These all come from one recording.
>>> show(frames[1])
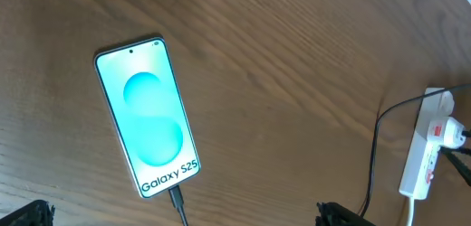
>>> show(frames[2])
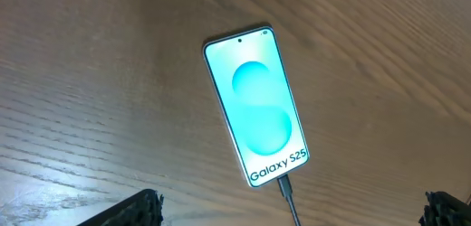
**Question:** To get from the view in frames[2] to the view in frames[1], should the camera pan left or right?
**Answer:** right

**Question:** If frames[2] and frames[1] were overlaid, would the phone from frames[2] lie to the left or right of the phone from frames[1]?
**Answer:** right

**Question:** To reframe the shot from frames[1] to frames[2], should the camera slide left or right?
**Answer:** left

